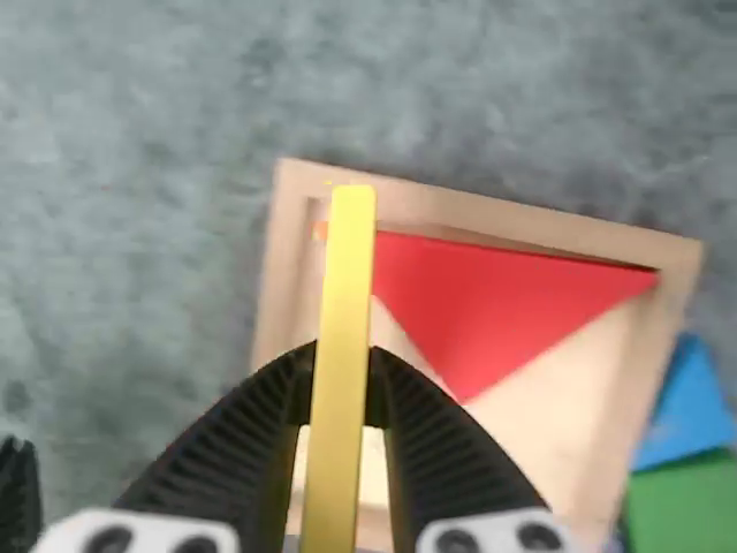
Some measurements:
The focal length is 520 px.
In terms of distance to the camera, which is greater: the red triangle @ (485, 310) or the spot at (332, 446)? the red triangle @ (485, 310)
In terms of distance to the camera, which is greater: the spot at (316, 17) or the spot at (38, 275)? the spot at (38, 275)
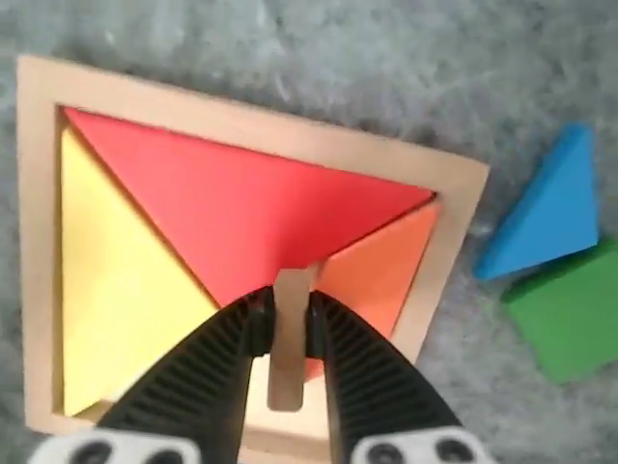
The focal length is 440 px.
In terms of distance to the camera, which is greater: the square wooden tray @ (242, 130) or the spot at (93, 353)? the spot at (93, 353)
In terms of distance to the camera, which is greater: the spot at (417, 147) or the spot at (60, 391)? the spot at (60, 391)
